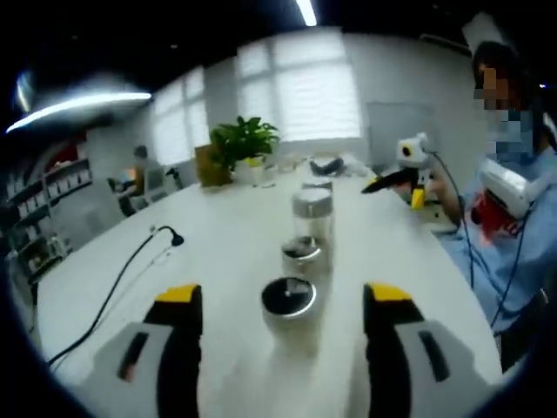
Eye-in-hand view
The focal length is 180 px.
Question: What distance is point (265, 333) from the camera at (m)?
Answer: I'd say 0.176 m.

Question: What is the distance between the shortest jar located at (289, 300) and the potted plant located at (245, 144), measured point to point (m)?
Answer: roughly 0.884 m

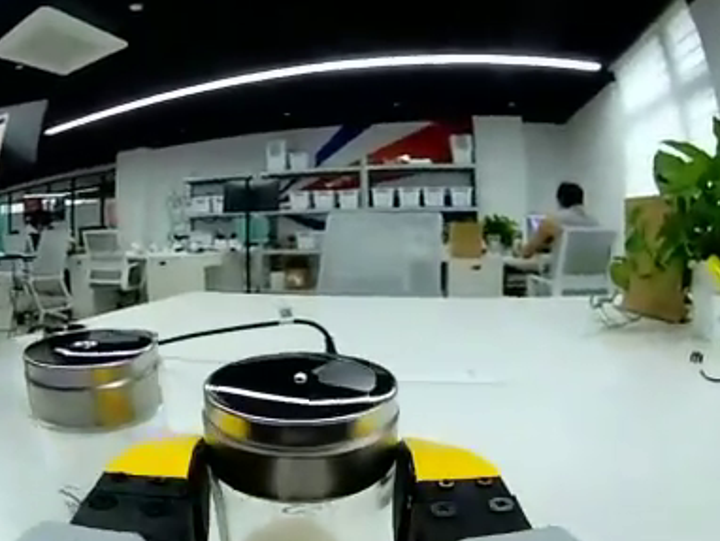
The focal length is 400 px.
Question: What distance is the upright seasoning bottle located at (300, 508) from the camera at (m)?
Answer: I'd say 0.085 m.

Question: What is the distance between point (259, 319) and the upright seasoning bottle located at (300, 508), measured point to point (m)?
Answer: roughly 0.696 m

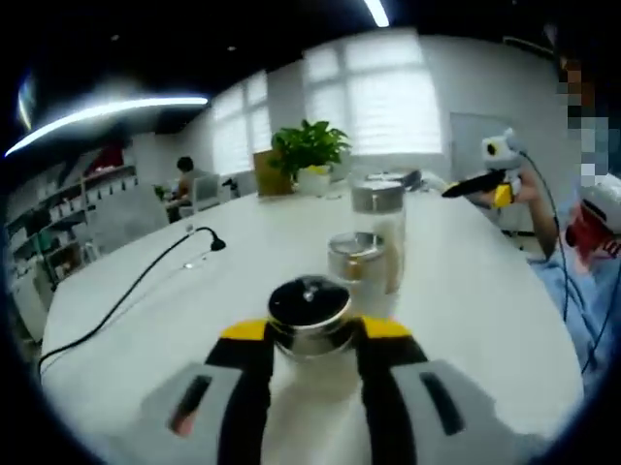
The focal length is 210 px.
Question: What distance is the seasoning bottle located at (310, 325) from the camera at (m)?
Answer: I'd say 0.083 m.

Question: What is the distance between point (358, 130) and the seasoning bottle located at (310, 325), measured point to point (m)?
Answer: roughly 2.582 m

